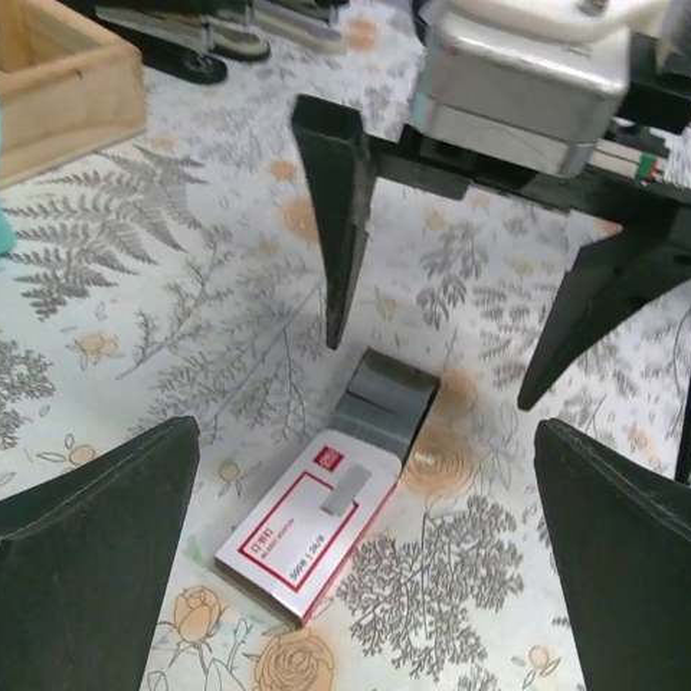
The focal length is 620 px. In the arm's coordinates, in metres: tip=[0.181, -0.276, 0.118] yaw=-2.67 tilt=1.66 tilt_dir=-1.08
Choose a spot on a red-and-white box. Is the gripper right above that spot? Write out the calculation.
Red-and-white box: pixel (287, 547)
Where the gripper would land: (320, 597)
Gap right in the image: about -0.014 m
Gap up in the image: about 0.017 m
Image right, in the arm's axes = (cos(yaw), sin(yaw)) = (cos(-2.67), sin(-2.67)) = (-0.891, -0.454)
Image up, in the arm's axes = (-sin(yaw), cos(yaw)) = (0.454, -0.891)
Move = gap right * image right + gap up * image up = -0.014 * (-0.891, -0.454) + 0.017 * (0.454, -0.891) = (0.020, -0.009) m
Goal = tip + move = (0.181, -0.276) + (0.020, -0.009) = (0.201, -0.285) m
Distance to move = sqrt(0.020^2 + (-0.009)^2) = 0.022 m
Lined up (within 0.02 m)? 0.022 >= 0.02, so no
